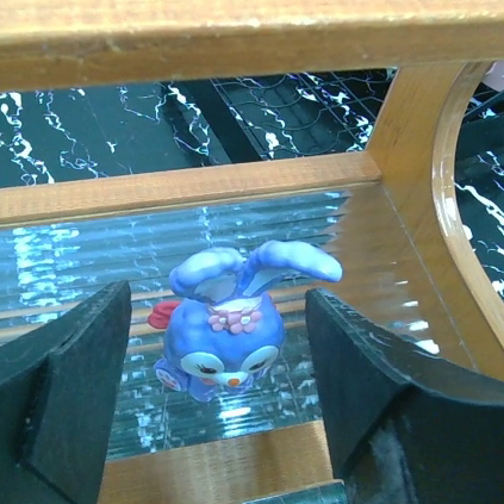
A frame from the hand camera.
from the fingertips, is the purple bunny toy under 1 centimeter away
nope
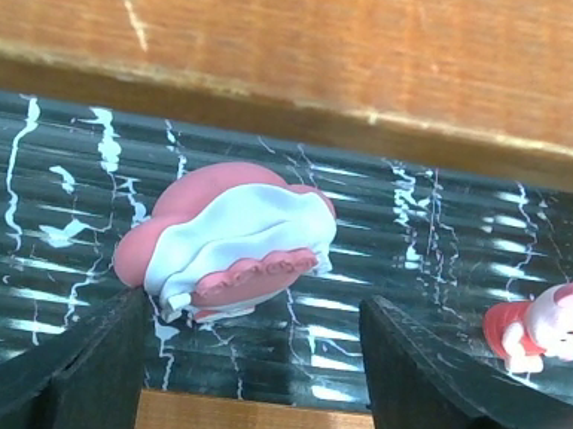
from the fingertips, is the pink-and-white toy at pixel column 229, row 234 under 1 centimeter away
nope
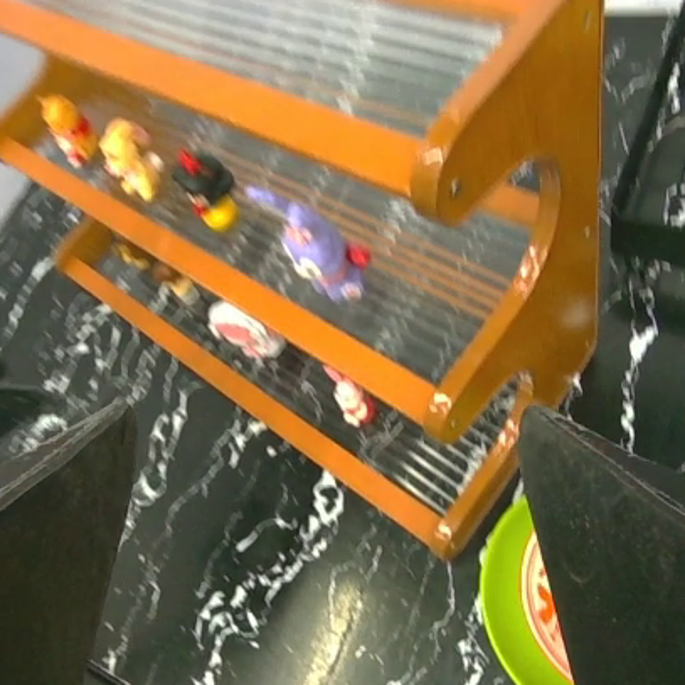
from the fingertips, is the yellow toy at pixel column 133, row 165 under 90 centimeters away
yep
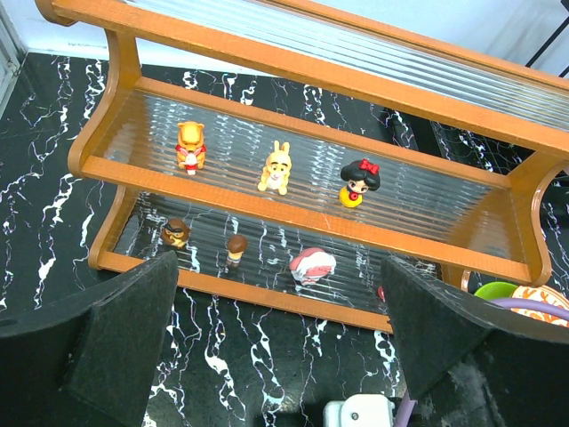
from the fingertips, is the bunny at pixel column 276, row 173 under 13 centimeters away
nope
